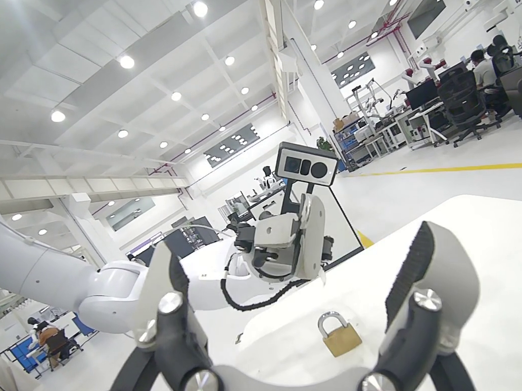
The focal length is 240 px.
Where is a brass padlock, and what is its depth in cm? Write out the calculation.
Position in the image: (343, 339)
Edge pixels: (324, 341), (349, 323)
Apparent size = sqrt((349 - 324)**2 + (341 - 323)**2) = 31 px
Physical size ~ 4.2 cm
Depth = focal length * physical size / apparent size = 240 * 4.2 / 31 = 32.5 cm
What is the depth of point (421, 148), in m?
4.45
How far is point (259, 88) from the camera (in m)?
5.62
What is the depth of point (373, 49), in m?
5.83
